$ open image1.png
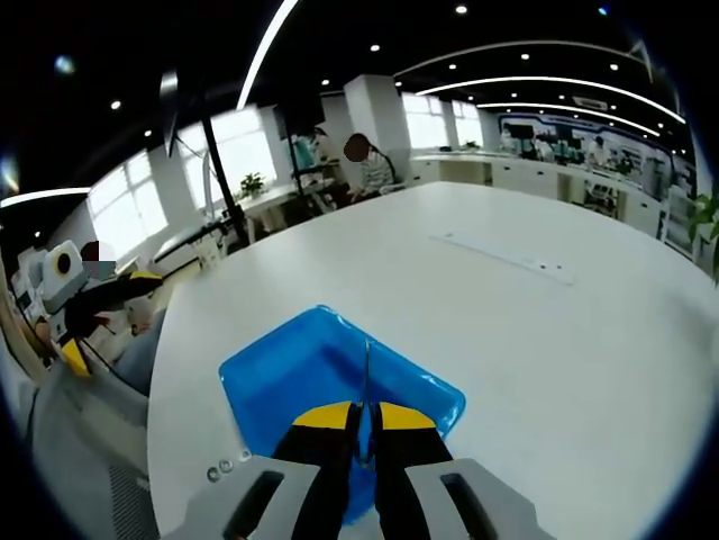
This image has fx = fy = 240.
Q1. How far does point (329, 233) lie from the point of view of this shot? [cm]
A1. approx. 59.2 cm

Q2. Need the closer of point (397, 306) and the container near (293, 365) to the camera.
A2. the container near (293, 365)

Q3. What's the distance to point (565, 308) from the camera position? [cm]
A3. approx. 21.5 cm

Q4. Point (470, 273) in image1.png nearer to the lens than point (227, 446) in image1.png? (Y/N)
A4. N

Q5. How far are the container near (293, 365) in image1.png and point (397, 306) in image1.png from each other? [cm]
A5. approx. 14.3 cm

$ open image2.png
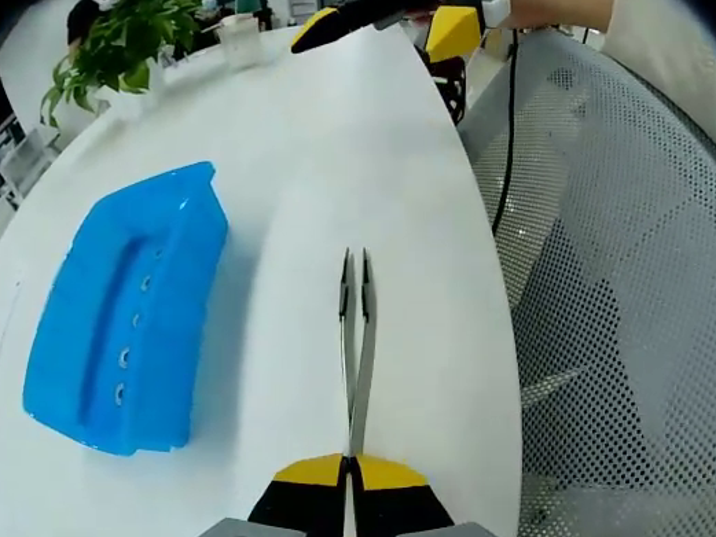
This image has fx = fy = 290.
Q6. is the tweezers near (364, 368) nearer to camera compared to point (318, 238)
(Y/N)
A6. Y

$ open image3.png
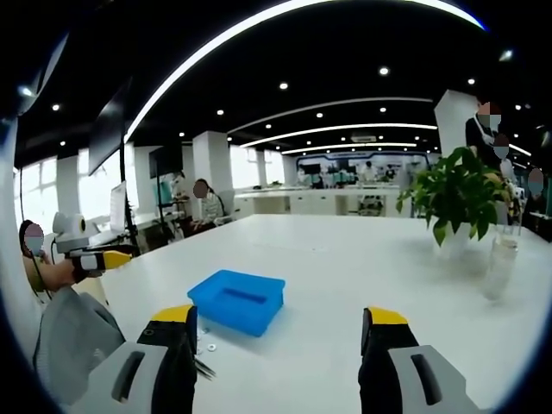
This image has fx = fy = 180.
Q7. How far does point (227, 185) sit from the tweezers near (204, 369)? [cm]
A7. approx. 441.3 cm

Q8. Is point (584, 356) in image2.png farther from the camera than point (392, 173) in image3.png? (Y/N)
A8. N

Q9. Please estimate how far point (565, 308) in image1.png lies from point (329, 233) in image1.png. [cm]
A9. approx. 53.3 cm

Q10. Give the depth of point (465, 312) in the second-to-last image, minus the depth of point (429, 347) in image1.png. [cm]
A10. -7.5 cm

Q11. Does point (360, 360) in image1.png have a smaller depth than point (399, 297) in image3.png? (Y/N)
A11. Y

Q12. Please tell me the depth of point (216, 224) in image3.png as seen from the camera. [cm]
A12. approx. 224.6 cm

